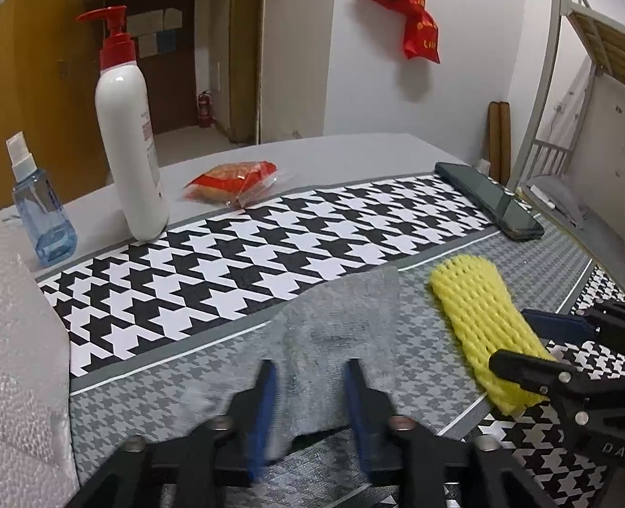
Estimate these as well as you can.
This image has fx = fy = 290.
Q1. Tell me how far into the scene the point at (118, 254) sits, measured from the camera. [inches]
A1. 8.0 inches

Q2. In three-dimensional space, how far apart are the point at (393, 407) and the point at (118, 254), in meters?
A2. 0.230 meters

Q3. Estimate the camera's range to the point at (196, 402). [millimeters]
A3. 122 millimeters

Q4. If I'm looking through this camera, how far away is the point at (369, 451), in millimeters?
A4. 65 millimeters

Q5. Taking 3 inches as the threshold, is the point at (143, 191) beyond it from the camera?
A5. yes

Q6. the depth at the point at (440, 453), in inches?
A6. 2.3 inches

